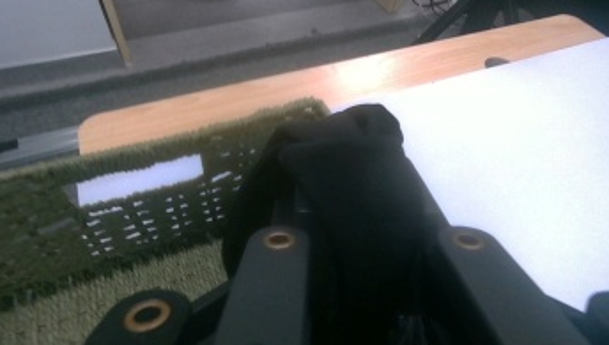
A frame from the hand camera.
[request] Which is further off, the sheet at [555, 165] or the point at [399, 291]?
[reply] sheet at [555, 165]
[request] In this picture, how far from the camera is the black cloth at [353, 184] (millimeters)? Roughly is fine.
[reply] 85
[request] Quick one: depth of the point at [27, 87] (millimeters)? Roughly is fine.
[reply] 1255
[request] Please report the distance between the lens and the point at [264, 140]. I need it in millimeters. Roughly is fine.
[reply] 266
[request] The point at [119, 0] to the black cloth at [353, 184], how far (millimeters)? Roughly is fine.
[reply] 1899
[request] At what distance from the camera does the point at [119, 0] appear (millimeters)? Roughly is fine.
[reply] 1634
